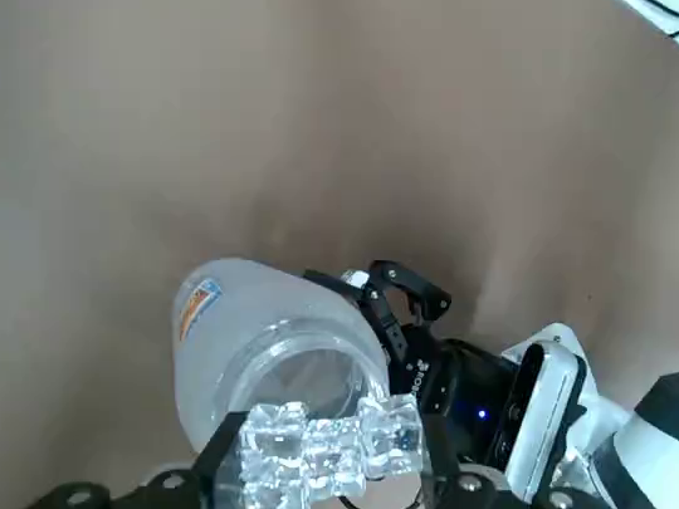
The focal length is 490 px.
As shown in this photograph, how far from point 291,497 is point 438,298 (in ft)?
0.75

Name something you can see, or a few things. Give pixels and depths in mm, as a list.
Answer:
- ice cube (317, 453): 139 mm

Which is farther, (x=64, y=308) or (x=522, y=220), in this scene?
(x=522, y=220)

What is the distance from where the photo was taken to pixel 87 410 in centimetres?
36.4

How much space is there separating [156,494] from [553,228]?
486mm

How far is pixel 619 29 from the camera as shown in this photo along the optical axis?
1.706ft

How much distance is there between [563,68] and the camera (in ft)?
1.63

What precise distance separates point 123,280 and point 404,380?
21.9cm

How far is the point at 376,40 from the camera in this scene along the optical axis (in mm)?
428

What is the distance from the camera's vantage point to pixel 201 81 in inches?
15.03

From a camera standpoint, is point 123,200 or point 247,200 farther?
point 247,200

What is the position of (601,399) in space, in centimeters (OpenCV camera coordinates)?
(19.6, 10.8, 34.9)

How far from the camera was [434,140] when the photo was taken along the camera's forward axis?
0.45 m

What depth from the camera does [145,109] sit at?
37.0 centimetres

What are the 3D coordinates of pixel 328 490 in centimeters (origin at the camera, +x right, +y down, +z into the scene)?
(-0.3, 6.8, 13.7)

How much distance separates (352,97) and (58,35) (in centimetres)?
21.8

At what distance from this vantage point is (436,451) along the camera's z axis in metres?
0.12

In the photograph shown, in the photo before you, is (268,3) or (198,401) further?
(268,3)
